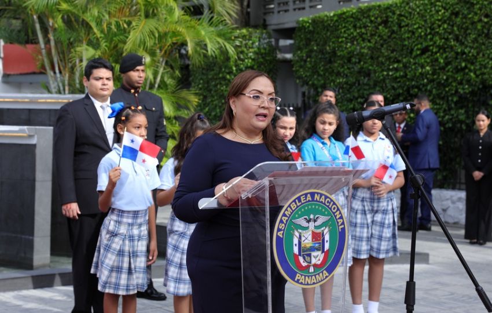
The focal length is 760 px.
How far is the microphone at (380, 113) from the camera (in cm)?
434.4
